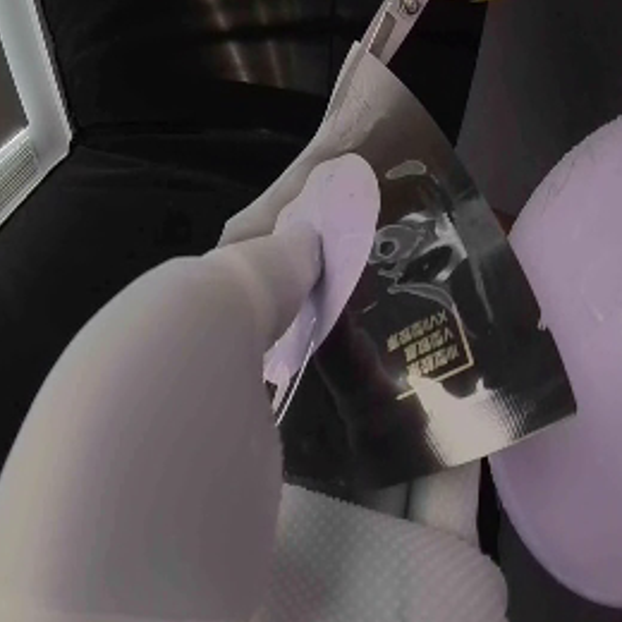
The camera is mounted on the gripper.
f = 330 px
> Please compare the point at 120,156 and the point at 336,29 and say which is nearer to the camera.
The point at 336,29
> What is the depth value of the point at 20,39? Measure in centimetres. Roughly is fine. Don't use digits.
Eighty-one centimetres
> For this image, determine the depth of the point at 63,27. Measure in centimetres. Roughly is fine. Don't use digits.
Ninety-two centimetres
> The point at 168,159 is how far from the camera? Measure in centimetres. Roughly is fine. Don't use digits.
One hundred fifteen centimetres
